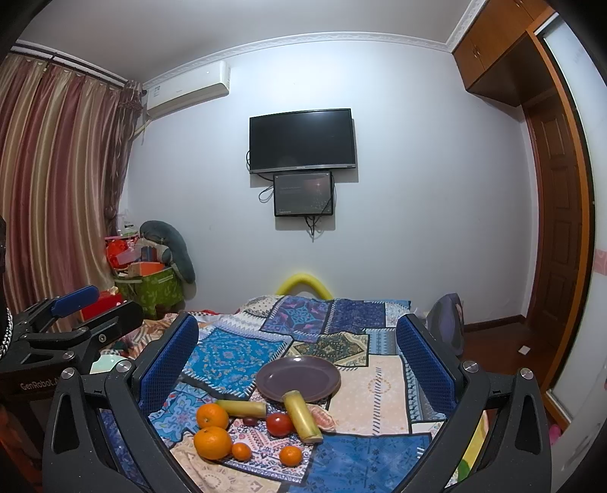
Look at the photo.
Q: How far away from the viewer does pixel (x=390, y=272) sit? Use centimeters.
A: approximately 154.6 cm
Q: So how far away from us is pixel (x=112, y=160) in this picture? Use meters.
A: approximately 1.483 m
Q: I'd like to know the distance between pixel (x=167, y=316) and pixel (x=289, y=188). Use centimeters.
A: approximately 109.5 cm
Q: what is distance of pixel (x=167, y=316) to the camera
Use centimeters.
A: approximately 116.0 cm
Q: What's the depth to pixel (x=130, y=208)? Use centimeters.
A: approximately 182.7 cm
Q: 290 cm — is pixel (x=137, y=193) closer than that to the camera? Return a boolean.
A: true
